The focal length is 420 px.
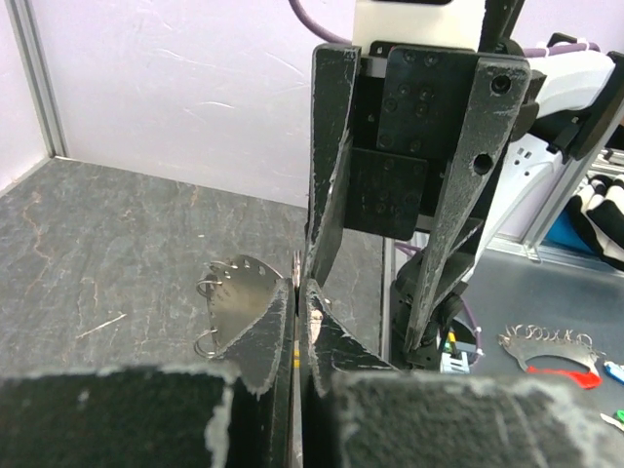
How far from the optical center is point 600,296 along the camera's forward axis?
0.778m

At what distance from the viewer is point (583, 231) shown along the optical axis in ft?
2.685

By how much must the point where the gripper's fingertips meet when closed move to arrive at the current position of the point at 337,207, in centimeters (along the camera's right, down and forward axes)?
(1.7, -3.2, 5.0)

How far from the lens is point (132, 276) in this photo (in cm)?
65.2

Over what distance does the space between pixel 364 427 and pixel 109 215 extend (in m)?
0.811

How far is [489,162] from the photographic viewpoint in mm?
177

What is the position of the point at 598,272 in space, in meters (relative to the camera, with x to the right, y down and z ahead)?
(0.563, 0.076, 0.836)

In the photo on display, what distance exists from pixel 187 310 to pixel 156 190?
31.6cm

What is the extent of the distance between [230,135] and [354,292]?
1.299 ft

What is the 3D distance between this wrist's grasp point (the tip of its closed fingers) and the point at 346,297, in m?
0.547

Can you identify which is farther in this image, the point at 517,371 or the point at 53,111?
the point at 53,111

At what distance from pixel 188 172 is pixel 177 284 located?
327 mm

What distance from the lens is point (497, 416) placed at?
31mm

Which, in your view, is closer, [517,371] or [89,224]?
[517,371]

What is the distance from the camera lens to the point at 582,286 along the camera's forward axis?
797mm

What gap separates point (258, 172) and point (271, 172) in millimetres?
27

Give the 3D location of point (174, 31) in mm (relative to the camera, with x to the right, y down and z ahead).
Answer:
(-241, -353, 726)

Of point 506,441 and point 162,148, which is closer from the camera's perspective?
point 506,441

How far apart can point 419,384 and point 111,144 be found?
3.203ft

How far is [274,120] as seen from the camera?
2.618ft

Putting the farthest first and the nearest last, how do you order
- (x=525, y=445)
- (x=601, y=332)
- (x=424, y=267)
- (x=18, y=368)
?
1. (x=601, y=332)
2. (x=18, y=368)
3. (x=424, y=267)
4. (x=525, y=445)

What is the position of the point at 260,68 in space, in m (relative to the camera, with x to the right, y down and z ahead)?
(-0.091, -0.293, 0.744)

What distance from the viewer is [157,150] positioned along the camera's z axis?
876 mm

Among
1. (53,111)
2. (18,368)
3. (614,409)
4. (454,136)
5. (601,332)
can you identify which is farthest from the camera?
(53,111)

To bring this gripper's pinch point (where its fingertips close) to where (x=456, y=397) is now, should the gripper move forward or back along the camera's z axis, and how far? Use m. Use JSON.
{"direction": "back", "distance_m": 0.117}

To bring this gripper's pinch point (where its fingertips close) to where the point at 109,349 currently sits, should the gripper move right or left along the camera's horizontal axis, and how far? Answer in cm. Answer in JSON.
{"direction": "left", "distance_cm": 26.4}

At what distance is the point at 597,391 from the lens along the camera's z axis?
615 mm
